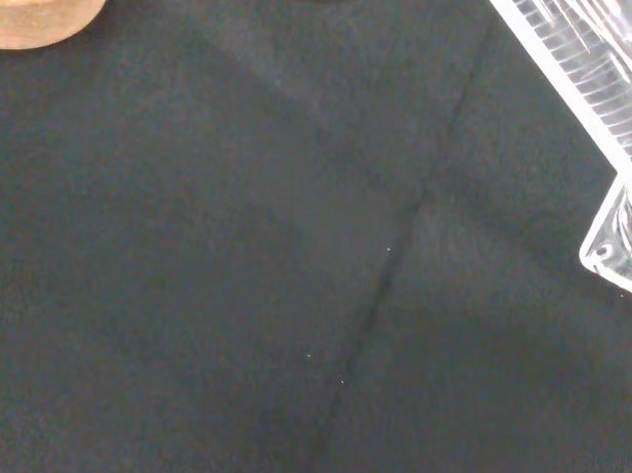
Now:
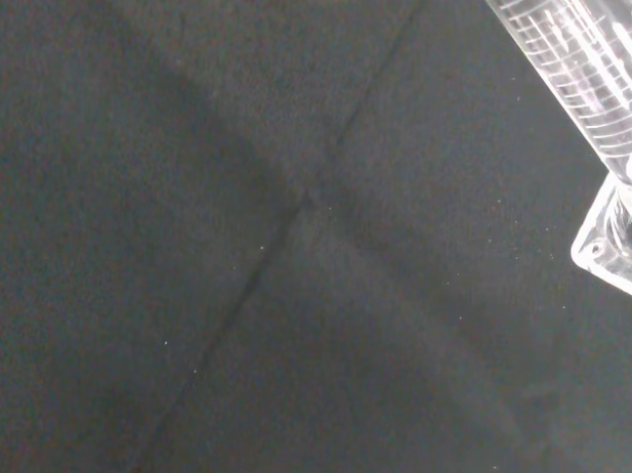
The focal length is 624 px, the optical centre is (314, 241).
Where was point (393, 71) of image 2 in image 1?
[495, 48]
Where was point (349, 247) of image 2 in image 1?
[480, 235]
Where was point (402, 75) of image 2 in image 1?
[504, 51]
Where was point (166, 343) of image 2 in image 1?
[309, 355]
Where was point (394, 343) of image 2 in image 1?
[549, 331]
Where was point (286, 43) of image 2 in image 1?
[378, 43]
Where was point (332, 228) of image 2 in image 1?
[458, 219]
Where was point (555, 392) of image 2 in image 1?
out of view
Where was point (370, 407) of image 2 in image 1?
[535, 403]
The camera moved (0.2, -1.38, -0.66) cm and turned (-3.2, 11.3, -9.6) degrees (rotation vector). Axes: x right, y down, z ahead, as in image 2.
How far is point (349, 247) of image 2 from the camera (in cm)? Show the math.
In image 1: (480, 235)
Lens distortion: small
With the camera's turn undone = (480, 235) rotated by (3.2, -11.3, 9.6) degrees = (355, 218)
Shift in y = 218 - 247 = -29 px
Pixels from centre = 218 - 241 = -23 px
Depth = (focal length · move down - pixels from centre · move ahead) / shift = (624 · (-1.38) - (-23) · (-0.66)) / (-29) = (-861.12 - 15.18) / (-29) = -876.3 / (-29) = 30.2 cm
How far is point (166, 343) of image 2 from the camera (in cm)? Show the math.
In image 1: (309, 355)
Lens distortion: small
With the camera's turn undone = (309, 355) rotated by (3.2, -11.3, 9.6) degrees = (169, 309)
Shift in y = 309 - 343 = -34 px
Pixels from centre = 309 - 241 = 68 px
Depth = (focal length · move down - pixels from centre · move ahead) / shift = (624 · (-1.38) - 68 · (-0.66)) / (-34) = (-861.12 - (-44.88)) / (-34) = -816.24 / (-34) = 24.0 cm
